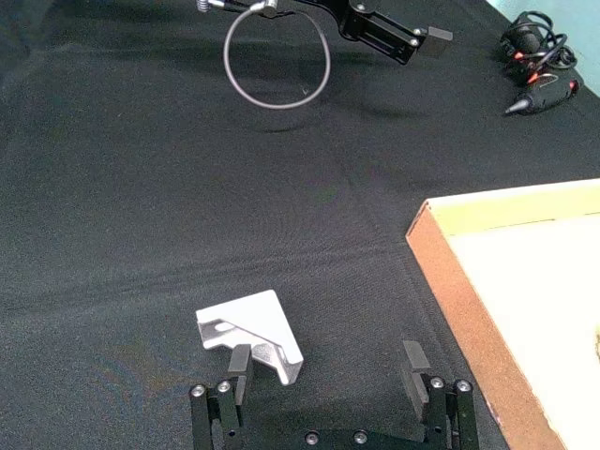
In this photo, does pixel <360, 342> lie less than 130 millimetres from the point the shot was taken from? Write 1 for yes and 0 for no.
0
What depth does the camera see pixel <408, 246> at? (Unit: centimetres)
25.7 centimetres
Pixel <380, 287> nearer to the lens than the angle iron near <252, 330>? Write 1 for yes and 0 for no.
0
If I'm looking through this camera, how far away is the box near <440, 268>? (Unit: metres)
0.225 metres
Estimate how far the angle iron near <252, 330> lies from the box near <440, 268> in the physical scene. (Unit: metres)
0.122 metres
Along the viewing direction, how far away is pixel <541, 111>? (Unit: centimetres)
38.6 centimetres
